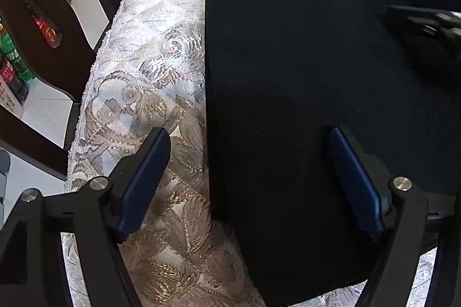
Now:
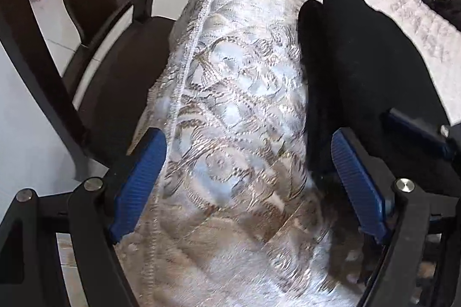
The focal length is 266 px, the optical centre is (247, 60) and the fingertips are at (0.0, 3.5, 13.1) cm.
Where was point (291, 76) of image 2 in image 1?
[186, 93]
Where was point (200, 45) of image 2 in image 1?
[92, 92]
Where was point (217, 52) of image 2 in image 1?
[100, 97]
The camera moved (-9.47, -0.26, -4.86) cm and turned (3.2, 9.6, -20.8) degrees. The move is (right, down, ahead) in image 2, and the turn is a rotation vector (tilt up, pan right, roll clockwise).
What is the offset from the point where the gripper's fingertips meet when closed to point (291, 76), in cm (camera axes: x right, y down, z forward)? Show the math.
In image 1: (186, 93)
Lens distortion: small
Without the rotation = (186, 93) rotated by (-3.2, -9.6, 20.8) degrees = (126, 76)
Shift in x = 126 - 291 = -165 px
Pixels from centre = 126 - 247 = -121 px
Depth = (focal length × move right - pixels from centre × move ahead) / shift = (266 × (-9.47) - (-121) × (-4.86)) / (-165) = (-2519.02 - 588.06) / (-165) = -3107.08 / (-165) = 18.8 cm
Right of the camera = (x - centre x) × depth / focal length = (291 - 247) × 18.8 / 266 = 3.1 cm
Down from the camera = (y - centre y) × depth / focal length = (76 - 60) × 18.8 / 266 = 1.1 cm
From the fingertips = (right, down, depth) - fingertips = (3.1, 1.1, 18.8) - (0.0, 3.5, 13.1) = (3.1, -2.4, 5.7) cm
Between the fingers? no
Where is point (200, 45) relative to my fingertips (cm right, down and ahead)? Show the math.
In image 1: (92, 92)
Lens distortion: too large to triangulate
Estimated depth ≈ 17.9 cm
Right of the camera = (x - centre x) × depth / focal length = (200 - 247) × 17.9 / 266 = -3.2 cm
Down from the camera = (y - centre y) × depth / focal length = (45 - 60) × 17.9 / 266 = -1.0 cm
From the fingertips = (right, down, depth) - fingertips = (-3.2, -1.0, 17.9) - (0.0, 3.5, 13.1) = (-3.2, -4.5, 4.8) cm
Between the fingers? no
